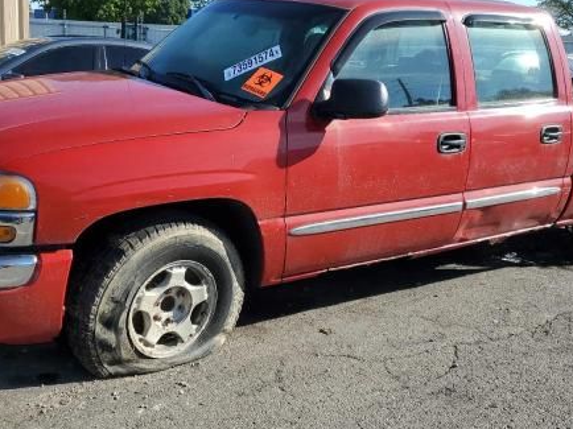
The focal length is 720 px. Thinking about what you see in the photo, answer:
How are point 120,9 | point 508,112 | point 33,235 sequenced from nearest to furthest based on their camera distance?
point 33,235 → point 508,112 → point 120,9

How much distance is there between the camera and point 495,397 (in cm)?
352

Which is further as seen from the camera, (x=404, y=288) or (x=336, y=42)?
(x=404, y=288)

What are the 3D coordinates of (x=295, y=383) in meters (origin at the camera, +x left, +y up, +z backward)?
(-0.04, -0.82, -3.53)

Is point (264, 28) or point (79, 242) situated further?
point (264, 28)

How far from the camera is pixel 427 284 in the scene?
16.5ft

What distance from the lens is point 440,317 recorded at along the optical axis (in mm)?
4454

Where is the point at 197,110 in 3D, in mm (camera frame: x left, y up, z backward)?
(430, 503, -3442)

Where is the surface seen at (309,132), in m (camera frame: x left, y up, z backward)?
(-0.12, 0.41, -3.61)

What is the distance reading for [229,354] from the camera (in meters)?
3.79

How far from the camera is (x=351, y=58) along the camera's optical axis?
12.5ft

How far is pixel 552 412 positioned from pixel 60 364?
93.6 inches

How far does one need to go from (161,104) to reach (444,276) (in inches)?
105

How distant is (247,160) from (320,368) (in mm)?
1139

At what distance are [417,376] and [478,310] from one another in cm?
111

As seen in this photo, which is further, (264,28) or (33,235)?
(264,28)

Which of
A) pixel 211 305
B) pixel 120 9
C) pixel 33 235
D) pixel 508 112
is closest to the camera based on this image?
pixel 33 235

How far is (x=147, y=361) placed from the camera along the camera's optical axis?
3.46 metres

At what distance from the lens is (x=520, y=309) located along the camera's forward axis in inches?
185

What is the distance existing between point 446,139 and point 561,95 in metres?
1.22

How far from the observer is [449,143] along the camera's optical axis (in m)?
4.15

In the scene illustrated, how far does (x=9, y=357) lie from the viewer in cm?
358

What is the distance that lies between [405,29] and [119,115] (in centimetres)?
176
